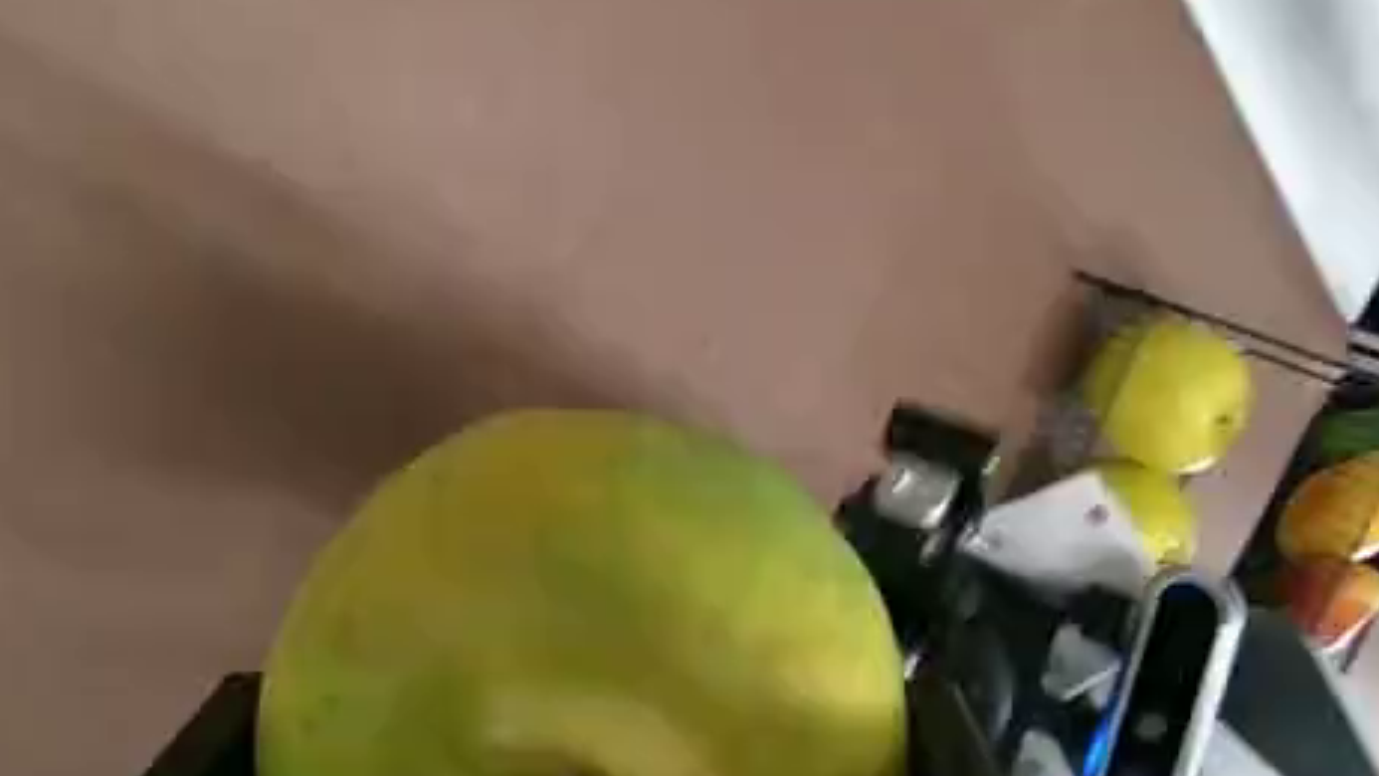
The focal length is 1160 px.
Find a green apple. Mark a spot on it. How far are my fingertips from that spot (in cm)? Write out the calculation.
Where the fingertips would meet: pixel (597, 705), depth ≈ 15.6 cm
Green apple: pixel (583, 717), depth ≈ 11.7 cm
Ahead = object depth - fingertip depth = 11.7 - 15.6 = -3.9 cm
Right of the fingertips ≈ 0.1 cm
Down from the fingertips ≈ -1.1 cm
Distance = √(ahead² + right² + down²) = √((-3.9)² + 0.1² + (-1.1)²) = 4.1 cm
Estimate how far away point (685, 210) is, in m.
0.578
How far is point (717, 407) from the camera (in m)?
0.640
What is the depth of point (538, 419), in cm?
14.0
